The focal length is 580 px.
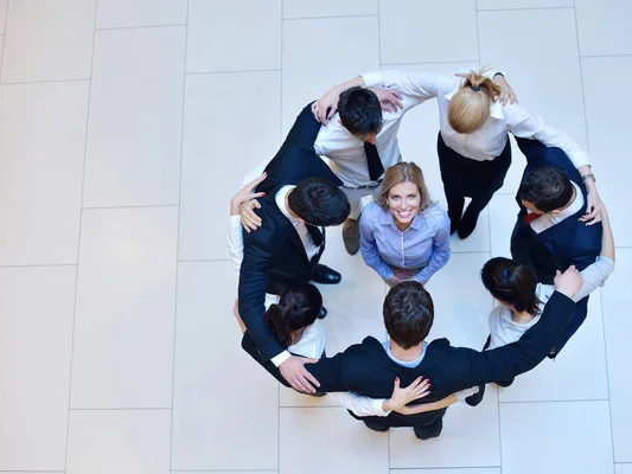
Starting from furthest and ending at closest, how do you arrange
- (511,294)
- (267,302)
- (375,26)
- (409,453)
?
(375,26)
(409,453)
(267,302)
(511,294)

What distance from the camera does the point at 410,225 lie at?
217 cm

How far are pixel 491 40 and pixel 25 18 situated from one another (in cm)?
279

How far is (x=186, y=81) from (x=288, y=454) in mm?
2116

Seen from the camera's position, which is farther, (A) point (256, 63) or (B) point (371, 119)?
(A) point (256, 63)

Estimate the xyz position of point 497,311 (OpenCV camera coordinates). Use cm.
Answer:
(72, 29, 229)

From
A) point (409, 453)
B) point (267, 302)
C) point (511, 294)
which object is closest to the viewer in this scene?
point (511, 294)

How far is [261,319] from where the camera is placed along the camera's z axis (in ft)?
6.98

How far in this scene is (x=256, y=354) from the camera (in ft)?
7.29

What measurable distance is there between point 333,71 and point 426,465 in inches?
84.0

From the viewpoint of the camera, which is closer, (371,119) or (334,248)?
(371,119)

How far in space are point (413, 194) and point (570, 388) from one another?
4.75 feet

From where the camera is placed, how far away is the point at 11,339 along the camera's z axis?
314 centimetres

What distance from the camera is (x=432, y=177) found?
10.1 feet

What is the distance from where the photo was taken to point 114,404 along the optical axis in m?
2.98

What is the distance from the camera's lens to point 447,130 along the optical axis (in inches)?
88.1

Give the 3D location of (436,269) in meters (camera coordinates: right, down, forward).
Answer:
(0.51, 0.14, 2.45)

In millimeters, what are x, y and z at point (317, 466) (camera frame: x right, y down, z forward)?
(6, 1108, 2799)

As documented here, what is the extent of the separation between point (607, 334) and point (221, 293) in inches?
76.9

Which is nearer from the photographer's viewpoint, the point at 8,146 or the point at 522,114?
the point at 522,114

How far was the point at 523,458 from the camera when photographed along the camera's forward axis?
8.94 ft

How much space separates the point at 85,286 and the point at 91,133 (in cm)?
89

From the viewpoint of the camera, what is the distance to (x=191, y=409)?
2.93 metres
